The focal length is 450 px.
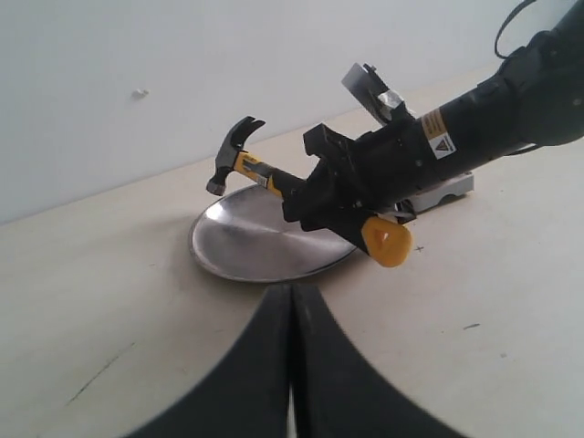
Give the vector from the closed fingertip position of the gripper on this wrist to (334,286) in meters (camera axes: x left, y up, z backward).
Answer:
(-0.040, -0.052, -0.305)

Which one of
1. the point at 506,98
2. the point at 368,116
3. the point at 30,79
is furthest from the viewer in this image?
the point at 368,116

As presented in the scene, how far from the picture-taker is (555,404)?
0.972 feet

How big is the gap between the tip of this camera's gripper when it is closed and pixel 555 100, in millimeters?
237

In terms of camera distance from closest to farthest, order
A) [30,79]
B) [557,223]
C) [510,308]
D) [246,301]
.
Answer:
1. [510,308]
2. [246,301]
3. [557,223]
4. [30,79]

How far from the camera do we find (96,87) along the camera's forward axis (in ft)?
2.036

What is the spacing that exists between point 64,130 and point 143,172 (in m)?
0.125

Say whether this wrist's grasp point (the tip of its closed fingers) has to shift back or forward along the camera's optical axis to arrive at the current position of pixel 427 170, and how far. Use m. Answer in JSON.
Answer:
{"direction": "forward", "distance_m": 0.207}

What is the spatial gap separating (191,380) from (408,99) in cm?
66.6

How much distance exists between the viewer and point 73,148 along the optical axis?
639mm

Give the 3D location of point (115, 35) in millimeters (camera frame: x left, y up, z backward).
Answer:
(233, 219, -605)

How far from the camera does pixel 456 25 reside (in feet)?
2.884

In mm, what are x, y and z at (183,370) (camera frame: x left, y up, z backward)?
(86, -139, -365)

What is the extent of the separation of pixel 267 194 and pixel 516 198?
0.293 metres

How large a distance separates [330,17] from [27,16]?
438 mm

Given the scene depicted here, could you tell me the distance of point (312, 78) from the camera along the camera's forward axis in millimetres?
775

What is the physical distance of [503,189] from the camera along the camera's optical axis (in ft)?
1.755

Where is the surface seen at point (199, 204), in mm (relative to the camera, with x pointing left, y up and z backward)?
(123, -8, -606)

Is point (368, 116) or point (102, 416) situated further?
point (368, 116)

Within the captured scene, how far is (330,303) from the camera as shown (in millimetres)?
407

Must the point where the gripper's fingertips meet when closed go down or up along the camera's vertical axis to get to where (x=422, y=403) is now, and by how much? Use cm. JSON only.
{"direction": "down", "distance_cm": 10.9}

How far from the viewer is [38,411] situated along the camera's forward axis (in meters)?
0.350

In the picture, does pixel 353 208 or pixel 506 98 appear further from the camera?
pixel 353 208

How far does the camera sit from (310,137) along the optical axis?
14.22 inches

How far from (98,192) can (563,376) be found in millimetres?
618

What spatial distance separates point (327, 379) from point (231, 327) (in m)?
0.341
